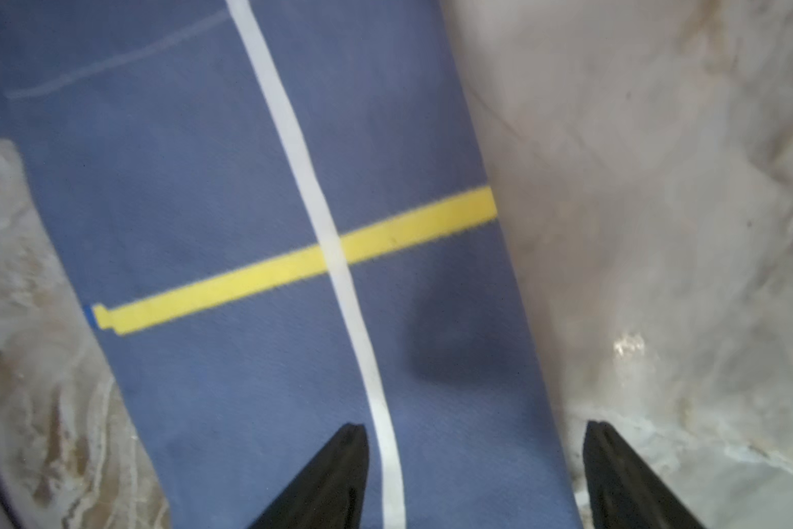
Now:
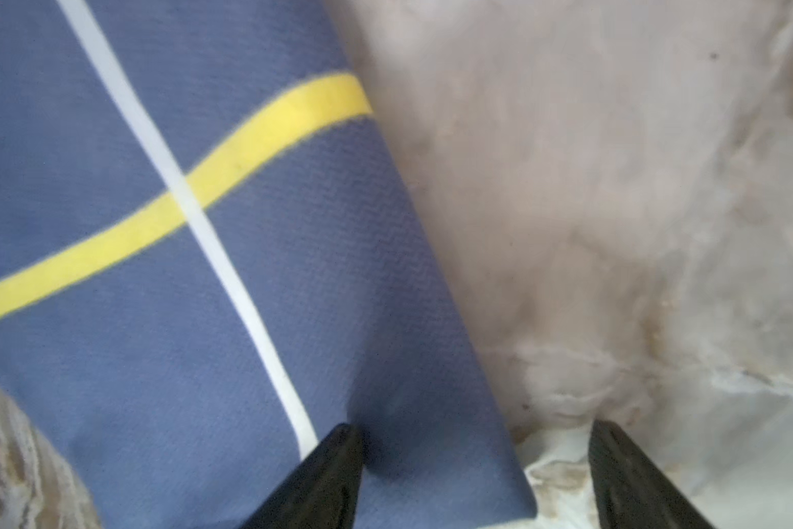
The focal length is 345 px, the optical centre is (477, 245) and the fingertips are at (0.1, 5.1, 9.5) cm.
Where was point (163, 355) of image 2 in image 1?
[273, 376]
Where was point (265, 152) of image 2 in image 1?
[420, 234]
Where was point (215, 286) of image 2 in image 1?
[337, 324]
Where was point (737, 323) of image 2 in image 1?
[747, 409]
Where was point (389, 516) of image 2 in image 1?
out of view
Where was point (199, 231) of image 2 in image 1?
[336, 280]
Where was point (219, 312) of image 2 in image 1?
[334, 345]
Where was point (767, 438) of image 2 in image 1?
[762, 499]
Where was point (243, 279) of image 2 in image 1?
[367, 322]
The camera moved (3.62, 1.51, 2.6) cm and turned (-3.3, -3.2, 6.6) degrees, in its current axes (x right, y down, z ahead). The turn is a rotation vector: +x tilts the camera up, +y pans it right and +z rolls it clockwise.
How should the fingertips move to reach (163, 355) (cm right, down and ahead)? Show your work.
Match in image 1: (273, 376)
Lens distortion: small
Corrected for the turn = (273, 376) rotated by (3.3, 3.2, -6.6) degrees = (316, 371)
Parallax in x = 316 - 163 = 153 px
Pixels from centre = 316 - 477 = -161 px
Depth = (focal length × move right - pixels from centre × move ahead) / parallax = (345 × 3.62 - (-161) × 2.6) / 153 = (1248.9 - (-418.6)) / 153 = 1667.5 / 153 = 10.9 cm
Right of the camera ≈ -10.0 cm
Down from the camera ≈ 3.3 cm
From the fingertips = (right, down, depth) - fingertips = (-10.0, 3.3, 10.9) - (0.1, 5.1, 9.5) = (-10.1, -1.8, 1.4) cm
Is that point where the fingertips would close? no
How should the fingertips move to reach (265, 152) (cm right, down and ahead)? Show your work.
Match in image 1: (420, 234)
Lens distortion: small
Corrected for the turn = (420, 234) rotated by (3.3, 3.2, -6.6) degrees = (437, 220)
Parallax in x = 437 - 265 = 172 px
Pixels from centre = 437 - 477 = -40 px
Depth = (focal length × move right - pixels from centre × move ahead) / parallax = (345 × 3.62 - (-40) × 2.6) / 172 = (1248.9 - (-104)) / 172 = 1352.9 / 172 = 7.9 cm
Right of the camera = (x - centre x) × depth / focal length = (265 - 477) × 7.9 / 345 = -4.9 cm
Down from the camera = (y - centre y) × depth / focal length = (152 - 245) × 7.9 / 345 = -2.1 cm
From the fingertips = (right, down, depth) - fingertips = (-4.9, -2.1, 7.9) - (0.1, 5.1, 9.5) = (-5.0, -7.2, -1.6) cm
Is that point where the fingertips would close? no
